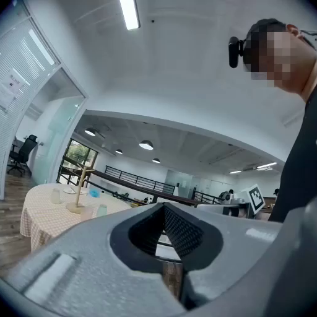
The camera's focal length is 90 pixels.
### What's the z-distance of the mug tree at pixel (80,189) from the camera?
about 578 millimetres

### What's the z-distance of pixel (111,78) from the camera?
about 1982 millimetres

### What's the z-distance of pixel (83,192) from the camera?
about 869 millimetres

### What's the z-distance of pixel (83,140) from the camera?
about 4909 millimetres

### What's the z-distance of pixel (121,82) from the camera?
about 1946 millimetres

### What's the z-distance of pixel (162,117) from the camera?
about 1549 millimetres

